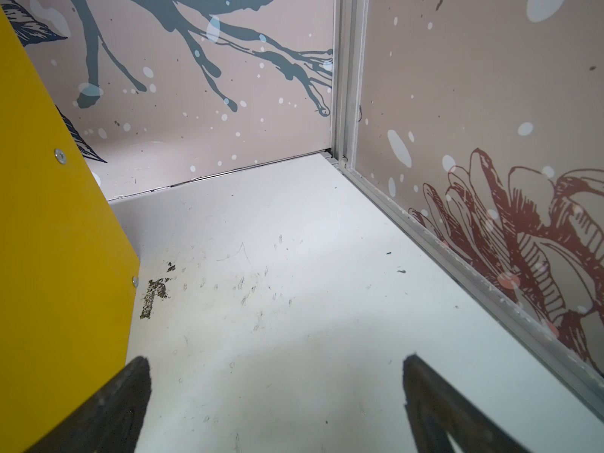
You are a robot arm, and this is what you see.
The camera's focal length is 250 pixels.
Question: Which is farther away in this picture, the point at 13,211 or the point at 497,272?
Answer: the point at 497,272

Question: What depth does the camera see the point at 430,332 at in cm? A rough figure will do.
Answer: 22 cm

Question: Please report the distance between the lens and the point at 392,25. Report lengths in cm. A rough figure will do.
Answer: 34 cm

